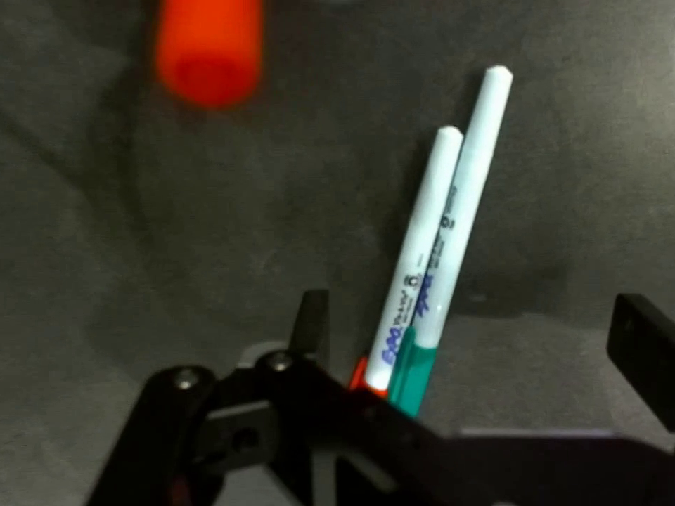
**Question:** What's the range from the camera to the desk at pixel (628, 176)?
Options: 8.7 centimeters | 16.0 centimeters
**Answer:** 16.0 centimeters

**Question:** In this picture, how far from the camera is the point at (418, 344)?
Options: 3.8 centimeters | 17.5 centimeters | 6.3 centimeters | 10.5 centimeters
**Answer:** 17.5 centimeters

**Question:** How far is the desk at pixel (628, 176) to the point at (156, 247)?
Options: 4.7 centimeters | 8.7 centimeters | 16.0 centimeters
**Answer:** 16.0 centimeters

**Question:** depth of the point at (132, 184)
Options: 17.7 centimeters | 25.7 centimeters
**Answer:** 17.7 centimeters

**Question:** Calculate the distance from the point at (245, 195) to the point at (17, 196).
Options: 7.7 centimeters | 11.1 centimeters | 23.3 centimeters | 16.1 centimeters
**Answer:** 7.7 centimeters

**Question:** what depth is the point at (156, 247) at
Options: 34.2 centimeters | 18.4 centimeters | 63.6 centimeters
**Answer:** 18.4 centimeters

**Question:** The point at (17, 196) — depth?
Options: 18.2 centimeters | 10.2 centimeters
**Answer:** 18.2 centimeters

**Question:** What depth would a depth sensor at the camera report for the point at (515, 330)?
Options: 8.4 centimeters | 3.9 centimeters | 18.3 centimeters
**Answer:** 18.3 centimeters

